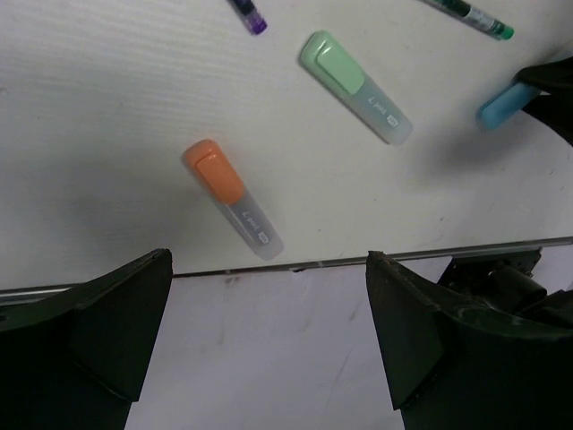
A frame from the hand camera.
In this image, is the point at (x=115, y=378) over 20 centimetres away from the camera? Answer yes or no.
no
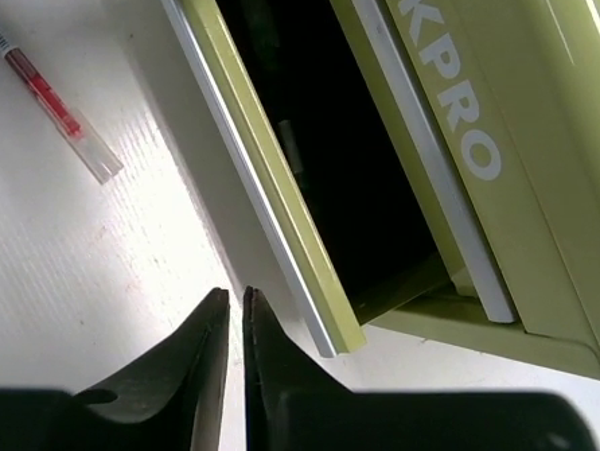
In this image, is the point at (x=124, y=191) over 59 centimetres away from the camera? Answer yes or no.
no
